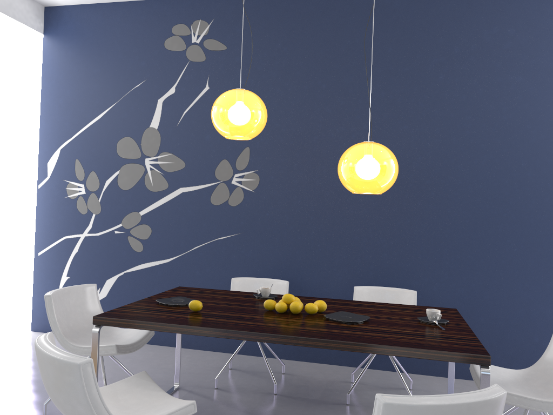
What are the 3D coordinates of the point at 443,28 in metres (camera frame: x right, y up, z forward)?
(1.47, 1.58, 4.24)

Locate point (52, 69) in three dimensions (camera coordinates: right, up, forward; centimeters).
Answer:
(-240, 147, 514)

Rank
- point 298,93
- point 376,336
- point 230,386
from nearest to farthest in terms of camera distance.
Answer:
point 376,336 < point 230,386 < point 298,93

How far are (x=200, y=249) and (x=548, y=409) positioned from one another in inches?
125

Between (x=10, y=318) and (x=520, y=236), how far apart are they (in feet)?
17.1

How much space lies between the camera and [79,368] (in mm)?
1836

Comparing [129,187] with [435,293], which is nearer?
[435,293]

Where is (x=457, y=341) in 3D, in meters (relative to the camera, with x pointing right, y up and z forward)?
(0.91, -0.67, 2.40)

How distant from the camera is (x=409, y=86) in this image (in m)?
4.30

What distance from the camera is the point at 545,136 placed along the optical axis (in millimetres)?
4039

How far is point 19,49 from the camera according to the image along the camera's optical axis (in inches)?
206

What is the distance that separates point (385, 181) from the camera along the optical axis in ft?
8.97

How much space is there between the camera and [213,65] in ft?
15.5

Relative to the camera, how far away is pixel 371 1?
14.4 feet

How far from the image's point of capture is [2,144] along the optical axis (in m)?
5.07

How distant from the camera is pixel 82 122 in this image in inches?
199

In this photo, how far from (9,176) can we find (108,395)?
3.72 metres

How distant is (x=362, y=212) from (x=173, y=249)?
75.1 inches

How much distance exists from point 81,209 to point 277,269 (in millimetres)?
2190

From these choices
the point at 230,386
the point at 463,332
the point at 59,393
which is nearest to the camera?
the point at 59,393

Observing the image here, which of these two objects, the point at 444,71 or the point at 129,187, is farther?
the point at 129,187

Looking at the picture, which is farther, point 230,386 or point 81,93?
point 81,93

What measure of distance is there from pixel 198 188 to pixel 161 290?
1099 millimetres
